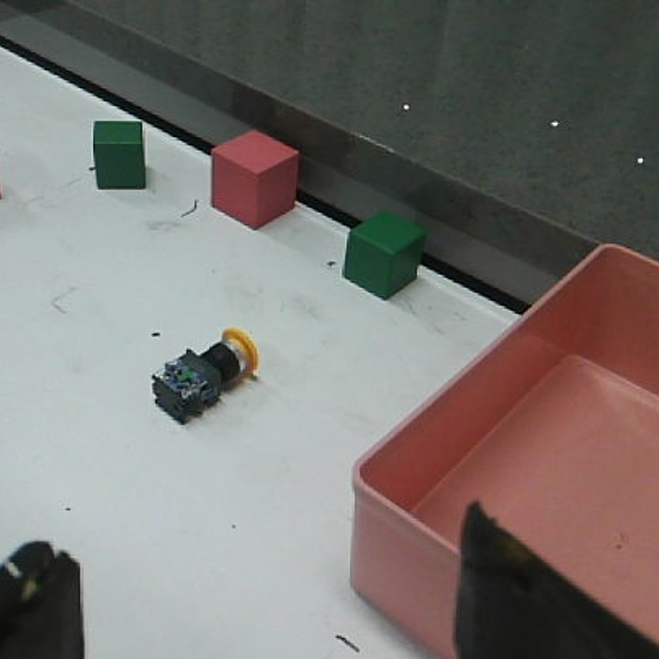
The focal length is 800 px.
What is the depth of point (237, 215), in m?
0.770
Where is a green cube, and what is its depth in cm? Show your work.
Pixel: (381, 254)
Endpoints: (366, 288), (401, 217)
Span in pixels = sqrt((401 - 366)**2 + (288 - 217)**2) = 79 px
Real span ~ 6.7 cm
Depth = focal length * real span / span in pixels = 800 * 6.7 / 79 = 67.8 cm
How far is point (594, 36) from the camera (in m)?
0.904
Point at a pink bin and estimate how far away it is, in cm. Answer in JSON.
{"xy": [610, 429], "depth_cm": 59.0}
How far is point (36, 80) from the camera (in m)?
0.967
